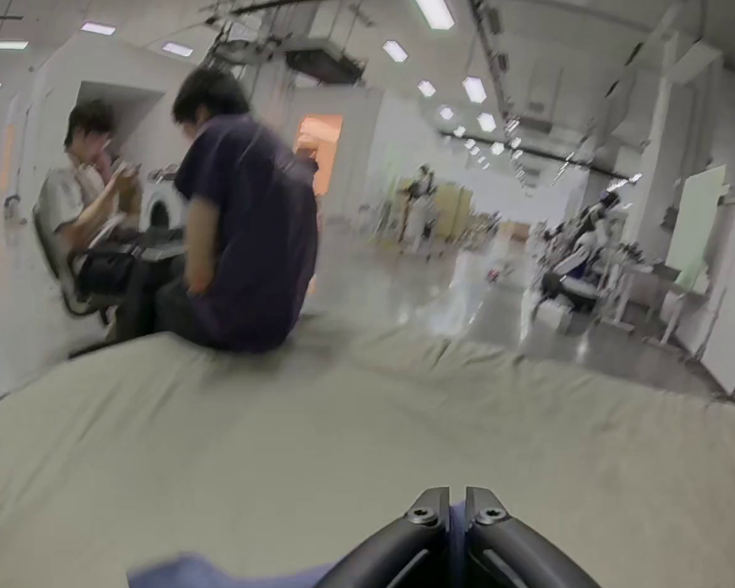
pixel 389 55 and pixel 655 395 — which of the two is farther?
pixel 389 55

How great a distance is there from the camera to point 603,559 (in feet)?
0.959

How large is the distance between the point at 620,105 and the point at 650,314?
449.0cm

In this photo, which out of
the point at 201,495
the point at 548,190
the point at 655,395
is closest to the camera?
the point at 201,495

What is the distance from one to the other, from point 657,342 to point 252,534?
4119 mm

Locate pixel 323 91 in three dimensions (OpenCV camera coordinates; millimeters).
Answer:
(-1146, -4295, 7000)

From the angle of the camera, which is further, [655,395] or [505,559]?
[655,395]

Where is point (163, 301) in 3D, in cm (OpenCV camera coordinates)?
(-53.9, 0.6, 86.6)

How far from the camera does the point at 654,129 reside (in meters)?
4.321

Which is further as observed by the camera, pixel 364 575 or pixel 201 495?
pixel 201 495

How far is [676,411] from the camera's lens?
0.666m

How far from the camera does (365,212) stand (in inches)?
274.38

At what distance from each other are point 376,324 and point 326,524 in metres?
0.695

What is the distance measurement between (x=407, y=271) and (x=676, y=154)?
4.808 meters

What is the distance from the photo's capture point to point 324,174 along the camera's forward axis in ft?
24.142

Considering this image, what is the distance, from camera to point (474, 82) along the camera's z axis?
252.79 inches

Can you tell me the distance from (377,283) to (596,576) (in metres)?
3.456

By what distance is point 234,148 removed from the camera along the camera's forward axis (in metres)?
0.641

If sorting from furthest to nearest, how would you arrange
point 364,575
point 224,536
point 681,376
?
point 681,376
point 224,536
point 364,575

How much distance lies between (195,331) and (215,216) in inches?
10.51

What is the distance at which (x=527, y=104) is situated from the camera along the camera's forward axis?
6.653 meters

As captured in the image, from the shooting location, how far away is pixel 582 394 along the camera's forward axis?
0.738 m

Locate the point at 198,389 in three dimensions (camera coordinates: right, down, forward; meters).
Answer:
(-0.317, 0.162, 0.612)
